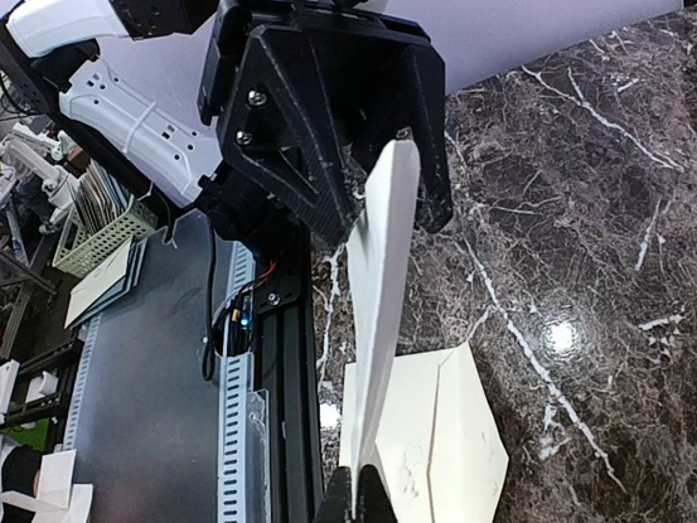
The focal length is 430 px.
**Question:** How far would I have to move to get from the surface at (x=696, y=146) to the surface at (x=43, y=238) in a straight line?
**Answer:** 397.4 centimetres

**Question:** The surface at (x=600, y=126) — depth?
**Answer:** 42.0 centimetres

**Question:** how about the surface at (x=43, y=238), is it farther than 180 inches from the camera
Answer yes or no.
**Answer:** no

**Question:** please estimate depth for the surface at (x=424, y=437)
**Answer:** 33.2 centimetres

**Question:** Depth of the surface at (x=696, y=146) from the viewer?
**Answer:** 34.2 centimetres

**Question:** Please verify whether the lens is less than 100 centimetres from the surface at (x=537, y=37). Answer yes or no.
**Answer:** yes

